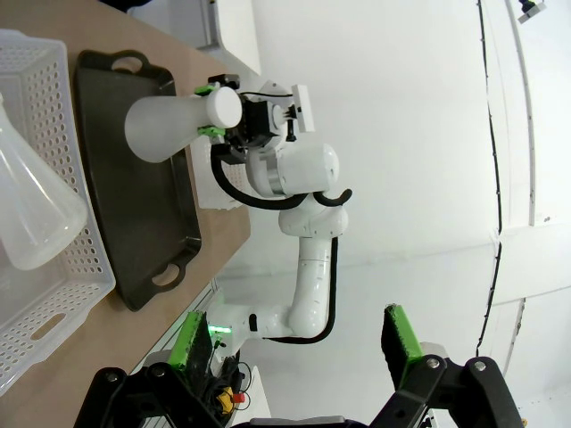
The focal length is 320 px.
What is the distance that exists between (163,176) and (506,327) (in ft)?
6.765

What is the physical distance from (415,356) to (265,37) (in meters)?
1.770

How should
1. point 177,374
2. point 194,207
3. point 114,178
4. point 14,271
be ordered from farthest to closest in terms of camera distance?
point 194,207 > point 114,178 > point 14,271 > point 177,374

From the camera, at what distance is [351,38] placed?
146.8 cm

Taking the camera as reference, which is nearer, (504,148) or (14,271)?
(14,271)

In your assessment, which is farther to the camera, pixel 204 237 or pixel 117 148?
pixel 204 237

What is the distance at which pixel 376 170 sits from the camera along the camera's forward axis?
1595 millimetres

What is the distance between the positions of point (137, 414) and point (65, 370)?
332 millimetres

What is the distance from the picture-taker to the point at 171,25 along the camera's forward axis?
1556 millimetres

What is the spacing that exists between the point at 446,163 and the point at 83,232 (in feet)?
5.333

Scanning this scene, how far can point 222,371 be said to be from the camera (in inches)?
42.45

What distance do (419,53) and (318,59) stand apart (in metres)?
0.536

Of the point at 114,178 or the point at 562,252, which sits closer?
the point at 114,178

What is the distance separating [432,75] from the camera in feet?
4.681

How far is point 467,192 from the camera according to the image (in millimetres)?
1514

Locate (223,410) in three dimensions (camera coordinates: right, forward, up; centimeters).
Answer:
(-20.4, 93.1, -64.2)

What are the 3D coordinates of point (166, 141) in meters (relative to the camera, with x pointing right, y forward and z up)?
(-0.168, 0.428, 0.109)

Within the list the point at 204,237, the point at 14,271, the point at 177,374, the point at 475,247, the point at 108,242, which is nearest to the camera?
the point at 177,374

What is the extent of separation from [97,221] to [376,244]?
148.8cm

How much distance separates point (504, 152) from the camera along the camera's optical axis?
4.647 feet

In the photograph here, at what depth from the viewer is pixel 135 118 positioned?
0.421m

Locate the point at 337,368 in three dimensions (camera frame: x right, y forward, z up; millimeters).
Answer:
(332, 1863, -947)

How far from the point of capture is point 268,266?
5.887ft
